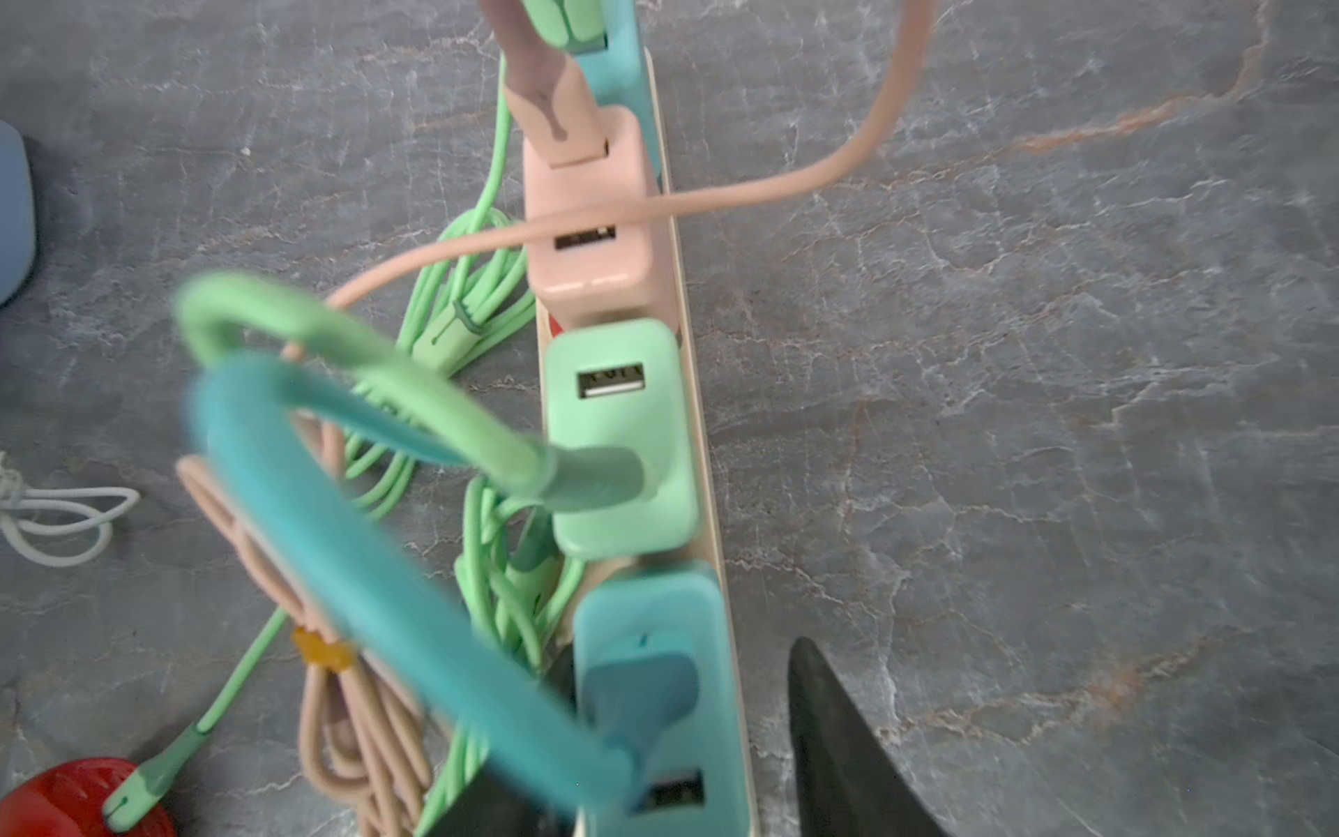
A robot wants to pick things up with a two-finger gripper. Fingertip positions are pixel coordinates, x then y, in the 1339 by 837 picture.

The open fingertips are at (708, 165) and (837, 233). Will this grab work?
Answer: Yes

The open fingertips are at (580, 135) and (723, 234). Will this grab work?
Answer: No

